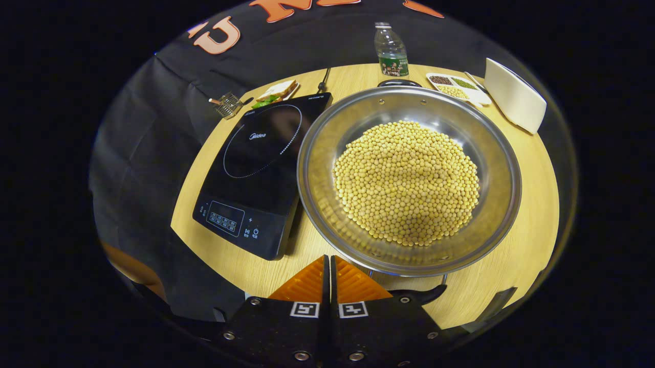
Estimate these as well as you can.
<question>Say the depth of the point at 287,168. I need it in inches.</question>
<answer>about 8.6in</answer>
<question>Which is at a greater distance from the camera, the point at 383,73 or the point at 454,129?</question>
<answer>the point at 383,73</answer>
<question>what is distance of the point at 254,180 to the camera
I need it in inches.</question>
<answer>about 9.0in</answer>
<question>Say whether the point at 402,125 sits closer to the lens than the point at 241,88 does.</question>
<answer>yes</answer>
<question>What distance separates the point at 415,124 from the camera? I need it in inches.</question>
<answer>about 8.2in</answer>
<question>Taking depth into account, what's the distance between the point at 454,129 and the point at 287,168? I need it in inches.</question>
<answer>about 10.0in</answer>
